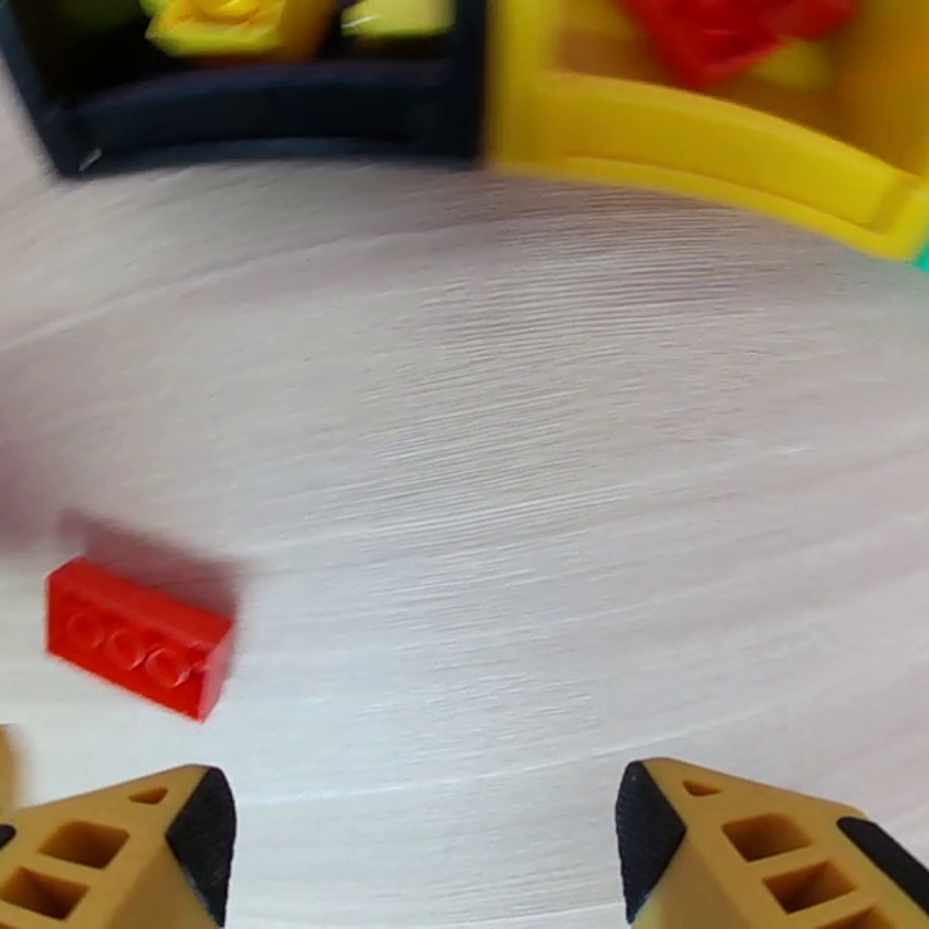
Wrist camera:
Q: Still short of the yellow bin located at (703, 145) after the jaws advance 6 cm straight ahead?
Options: Yes | No
A: Yes
Q: How much left-right adjustment before the fingers are lined up with the black bin located at (243, 115)?
Options: 4 cm right | 4 cm left
A: 4 cm left
Q: Robot self-check: advance 5 cm in gripper direction; still short of the black bin located at (243, 115)?
Options: No | Yes
A: Yes
Q: Is the yellow bin located at (703, 145) positioned to the left or right of the gripper in this frame?
Options: right | left
A: right
Q: What vertical correction in the tool frame aligns the tool tip with the black bin located at (243, 115)?
Options: 10 cm up | 10 cm down
A: 10 cm up
